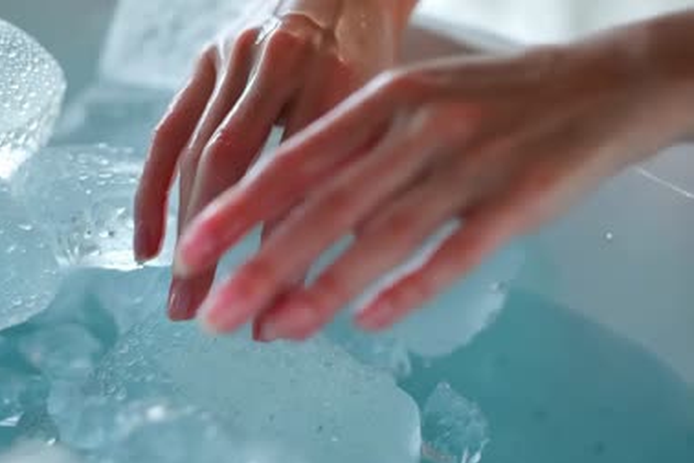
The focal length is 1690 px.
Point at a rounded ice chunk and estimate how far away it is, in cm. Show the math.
Pixel: (436, 316)
Endpoints: (357, 357), (522, 263)
Size in pixels = sqrt((522 - 357)**2 + (357 - 263)**2) = 190 px
True size ~ 6.0 cm
Depth = focal length * true size / size in pixels = 1690 * 6.0 / 190 = 53.4 cm
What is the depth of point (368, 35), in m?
0.491
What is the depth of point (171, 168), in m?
0.468
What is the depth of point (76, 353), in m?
0.515
